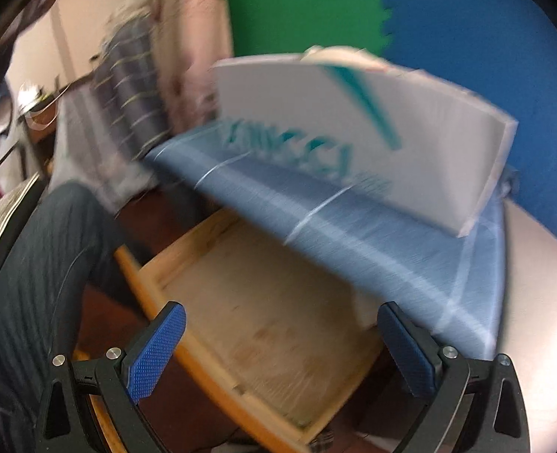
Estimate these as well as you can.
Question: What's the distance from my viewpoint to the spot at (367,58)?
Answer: 230 mm

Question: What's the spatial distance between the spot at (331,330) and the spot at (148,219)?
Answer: 964 mm

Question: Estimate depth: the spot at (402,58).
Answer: 371 mm

